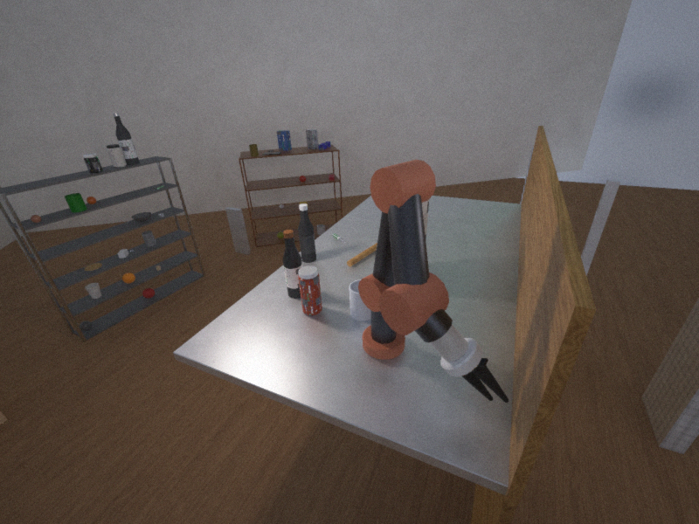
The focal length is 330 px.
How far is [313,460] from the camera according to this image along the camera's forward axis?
136.5 centimetres

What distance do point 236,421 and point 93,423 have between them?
68.1cm

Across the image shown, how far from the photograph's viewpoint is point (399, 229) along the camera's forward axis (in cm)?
60.3

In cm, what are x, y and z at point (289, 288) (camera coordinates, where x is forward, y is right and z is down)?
(109.2, -19.8, 8.8)

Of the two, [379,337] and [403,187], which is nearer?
[403,187]

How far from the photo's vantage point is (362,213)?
1.779m

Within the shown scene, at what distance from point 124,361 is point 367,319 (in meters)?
1.680

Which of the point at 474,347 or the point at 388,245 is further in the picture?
the point at 388,245

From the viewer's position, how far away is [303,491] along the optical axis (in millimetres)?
1264

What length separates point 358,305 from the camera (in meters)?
0.963

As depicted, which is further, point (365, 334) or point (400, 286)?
point (365, 334)

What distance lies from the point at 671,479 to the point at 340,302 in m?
1.439

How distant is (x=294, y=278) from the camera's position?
106.7 centimetres

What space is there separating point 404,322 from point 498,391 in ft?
0.753

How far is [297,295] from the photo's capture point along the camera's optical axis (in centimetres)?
110.1

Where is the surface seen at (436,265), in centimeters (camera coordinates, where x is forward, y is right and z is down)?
(125.8, 33.2, 1.5)

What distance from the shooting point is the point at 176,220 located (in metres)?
2.570
